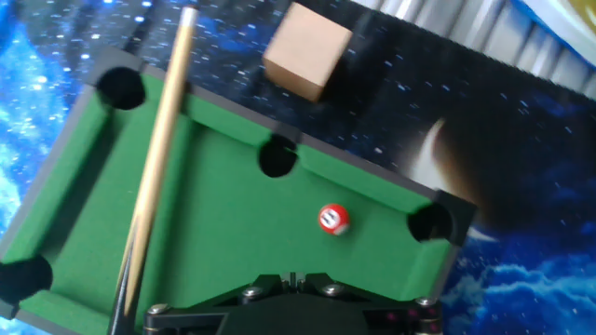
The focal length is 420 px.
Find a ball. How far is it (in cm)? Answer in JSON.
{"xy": [333, 219], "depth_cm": 33.9}
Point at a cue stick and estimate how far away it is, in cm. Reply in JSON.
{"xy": [152, 180], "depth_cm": 33.1}
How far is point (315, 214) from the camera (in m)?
0.36
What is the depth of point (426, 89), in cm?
43.5
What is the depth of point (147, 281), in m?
0.35
